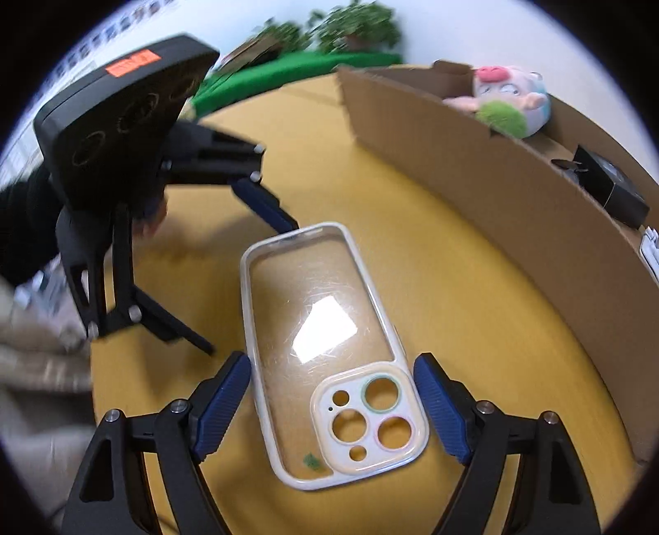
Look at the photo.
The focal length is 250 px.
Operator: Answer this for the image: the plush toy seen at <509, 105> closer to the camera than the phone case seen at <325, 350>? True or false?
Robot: false
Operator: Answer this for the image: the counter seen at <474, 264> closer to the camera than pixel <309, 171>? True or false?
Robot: true
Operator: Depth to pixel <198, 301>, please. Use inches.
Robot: approx. 6.5in
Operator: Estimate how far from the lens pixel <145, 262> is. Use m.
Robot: approx. 0.202m
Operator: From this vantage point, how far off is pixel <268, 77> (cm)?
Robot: approx. 72.4cm
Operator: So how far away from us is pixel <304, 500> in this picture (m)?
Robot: approx. 0.092m
